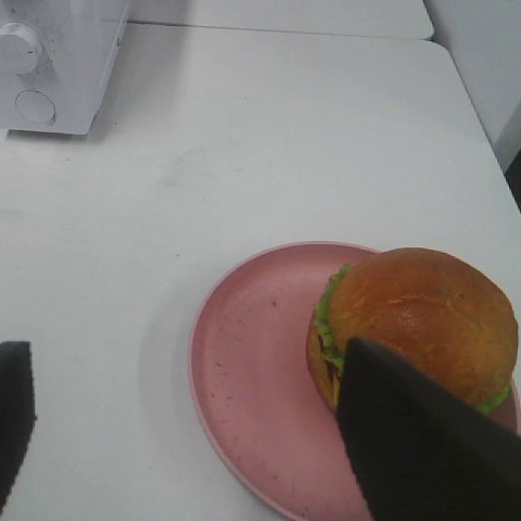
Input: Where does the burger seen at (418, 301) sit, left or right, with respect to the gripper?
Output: I'd say right.
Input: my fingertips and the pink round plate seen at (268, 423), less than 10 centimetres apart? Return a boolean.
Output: false
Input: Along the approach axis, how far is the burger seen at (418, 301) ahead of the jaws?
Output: Around 169 millimetres forward.
